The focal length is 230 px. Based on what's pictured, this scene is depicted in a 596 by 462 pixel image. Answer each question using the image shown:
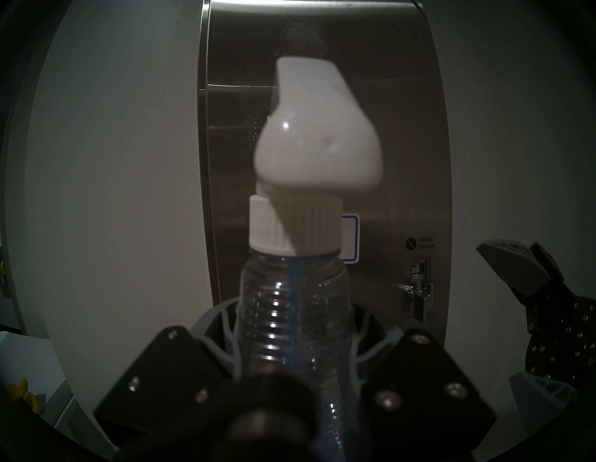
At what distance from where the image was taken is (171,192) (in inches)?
9.36

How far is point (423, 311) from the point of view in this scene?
0.280m

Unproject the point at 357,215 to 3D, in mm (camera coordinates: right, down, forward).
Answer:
(71, -19, 261)

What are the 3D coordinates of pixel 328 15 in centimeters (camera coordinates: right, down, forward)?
(3.8, -26.4, 23.2)

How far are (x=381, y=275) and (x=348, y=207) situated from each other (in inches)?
3.72

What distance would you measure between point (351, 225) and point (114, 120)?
0.301 meters

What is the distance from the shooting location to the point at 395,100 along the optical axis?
25.7 cm

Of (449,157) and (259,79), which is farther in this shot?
(449,157)

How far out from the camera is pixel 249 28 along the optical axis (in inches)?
8.62

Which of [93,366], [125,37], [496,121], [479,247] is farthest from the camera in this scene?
[496,121]

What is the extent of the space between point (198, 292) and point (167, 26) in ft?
1.055

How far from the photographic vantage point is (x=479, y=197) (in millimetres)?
302

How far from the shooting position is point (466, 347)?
1.173 feet

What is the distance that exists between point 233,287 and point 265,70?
0.781 ft

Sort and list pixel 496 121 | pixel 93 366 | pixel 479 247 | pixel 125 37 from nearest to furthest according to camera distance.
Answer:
pixel 479 247
pixel 125 37
pixel 93 366
pixel 496 121

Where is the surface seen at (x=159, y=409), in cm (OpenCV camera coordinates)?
(-3.6, 4.6, 4.9)

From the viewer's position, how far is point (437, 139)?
0.272m

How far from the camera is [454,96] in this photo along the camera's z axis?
0.277 metres

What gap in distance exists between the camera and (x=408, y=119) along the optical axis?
10.33 inches

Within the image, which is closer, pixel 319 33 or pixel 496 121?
pixel 319 33

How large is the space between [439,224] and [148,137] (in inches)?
14.48

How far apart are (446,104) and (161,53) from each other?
0.367 metres

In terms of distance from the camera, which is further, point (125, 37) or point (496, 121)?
point (496, 121)
